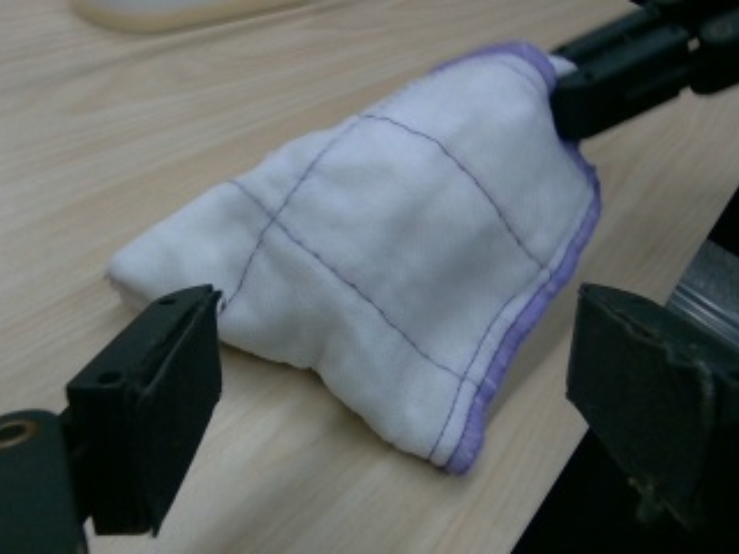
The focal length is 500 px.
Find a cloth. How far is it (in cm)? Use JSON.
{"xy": [386, 248], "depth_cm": 14.9}
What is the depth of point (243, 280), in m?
0.15
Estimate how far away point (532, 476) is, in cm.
15.8
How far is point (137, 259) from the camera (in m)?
0.15
